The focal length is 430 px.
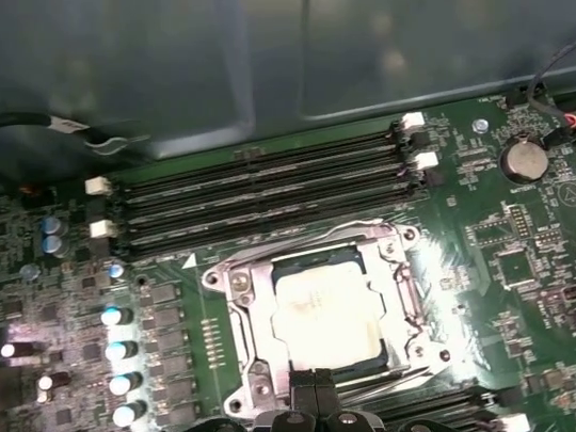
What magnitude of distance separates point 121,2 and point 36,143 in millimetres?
82

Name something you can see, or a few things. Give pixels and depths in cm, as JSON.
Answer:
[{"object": "green board", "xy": [504, 252], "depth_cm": 19.8}, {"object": "cpu", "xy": [324, 313], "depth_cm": 18.2}, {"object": "cover", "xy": [402, 284], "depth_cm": 18.8}]

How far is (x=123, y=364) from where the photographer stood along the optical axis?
18.3cm

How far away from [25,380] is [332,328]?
135mm

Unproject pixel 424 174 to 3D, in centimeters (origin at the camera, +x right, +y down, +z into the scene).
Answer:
(6.2, -1.9, 19.3)

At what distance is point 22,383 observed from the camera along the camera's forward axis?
18.0cm

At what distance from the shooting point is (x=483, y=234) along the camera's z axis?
0.201m

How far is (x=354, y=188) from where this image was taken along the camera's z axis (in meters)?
0.203

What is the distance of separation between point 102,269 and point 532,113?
227mm

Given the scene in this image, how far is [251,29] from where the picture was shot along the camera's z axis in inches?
5.47

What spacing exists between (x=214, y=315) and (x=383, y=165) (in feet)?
0.349

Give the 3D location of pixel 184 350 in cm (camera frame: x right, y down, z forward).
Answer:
(-4.5, 5.9, 18.4)

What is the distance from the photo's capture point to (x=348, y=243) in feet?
0.635

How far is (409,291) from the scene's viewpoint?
18.8cm

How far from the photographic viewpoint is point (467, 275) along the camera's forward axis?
195mm

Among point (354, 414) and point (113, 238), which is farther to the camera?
point (113, 238)

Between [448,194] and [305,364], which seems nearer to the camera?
[305,364]

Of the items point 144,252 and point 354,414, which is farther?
point 144,252
